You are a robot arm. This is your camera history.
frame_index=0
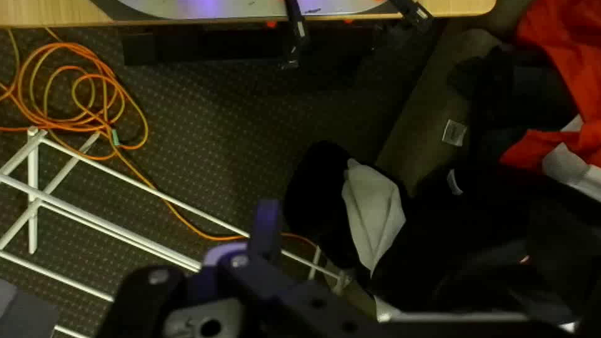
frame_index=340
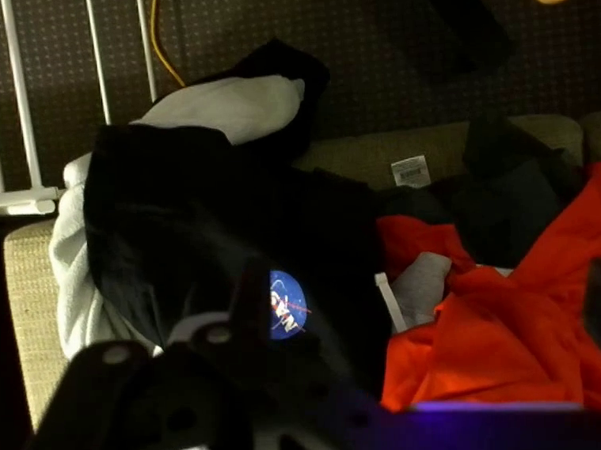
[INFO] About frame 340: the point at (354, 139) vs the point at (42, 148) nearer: point at (354, 139)
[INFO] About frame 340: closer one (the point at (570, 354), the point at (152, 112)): point at (570, 354)
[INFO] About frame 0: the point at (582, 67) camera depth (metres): 0.75
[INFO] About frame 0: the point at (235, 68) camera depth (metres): 1.31
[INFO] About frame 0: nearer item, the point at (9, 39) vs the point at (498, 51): point at (498, 51)
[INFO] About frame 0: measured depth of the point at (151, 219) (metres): 1.31
